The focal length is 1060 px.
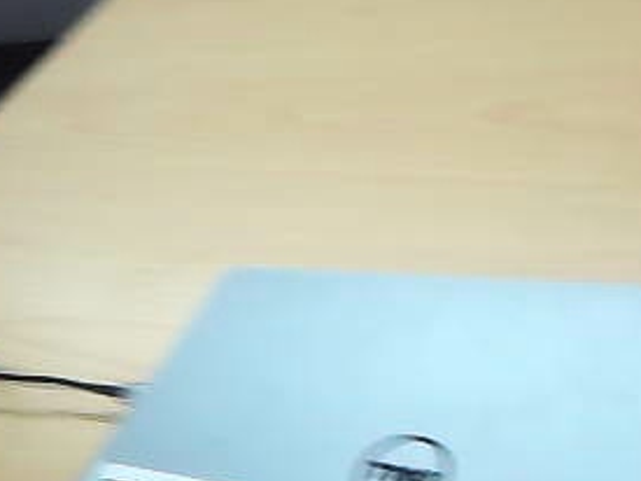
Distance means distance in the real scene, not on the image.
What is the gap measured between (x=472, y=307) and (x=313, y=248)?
0.468 ft

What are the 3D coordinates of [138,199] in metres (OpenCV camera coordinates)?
(-0.121, -0.027, 0.720)

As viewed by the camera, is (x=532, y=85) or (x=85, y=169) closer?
(x=532, y=85)

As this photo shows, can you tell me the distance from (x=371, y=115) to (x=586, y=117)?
0.148m

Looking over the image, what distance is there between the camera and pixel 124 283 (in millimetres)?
649

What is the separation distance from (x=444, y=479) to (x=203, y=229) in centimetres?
29.2

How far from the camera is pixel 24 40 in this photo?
2748mm

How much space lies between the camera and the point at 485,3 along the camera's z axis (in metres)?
0.747

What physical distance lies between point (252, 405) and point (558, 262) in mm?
165

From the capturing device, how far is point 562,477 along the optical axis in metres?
0.396

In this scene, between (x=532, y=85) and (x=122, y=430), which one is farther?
(x=532, y=85)

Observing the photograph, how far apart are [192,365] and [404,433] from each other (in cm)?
13.3

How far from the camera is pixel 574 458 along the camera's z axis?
400mm

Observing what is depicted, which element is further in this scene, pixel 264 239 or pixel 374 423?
pixel 264 239

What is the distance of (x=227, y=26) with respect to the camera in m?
0.879

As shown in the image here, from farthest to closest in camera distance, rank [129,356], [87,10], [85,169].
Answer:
[87,10] → [85,169] → [129,356]

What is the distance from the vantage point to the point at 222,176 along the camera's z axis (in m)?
0.701

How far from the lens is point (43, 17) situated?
8.645ft

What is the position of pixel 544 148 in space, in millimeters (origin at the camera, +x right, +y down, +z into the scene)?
(126, -52, 596)

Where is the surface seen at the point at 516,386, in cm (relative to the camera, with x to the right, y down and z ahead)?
(8.3, 6.1, 44.0)

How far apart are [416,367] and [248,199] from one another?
0.232m

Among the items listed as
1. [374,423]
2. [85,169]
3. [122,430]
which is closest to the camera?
[374,423]

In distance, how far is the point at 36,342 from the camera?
63.7 centimetres
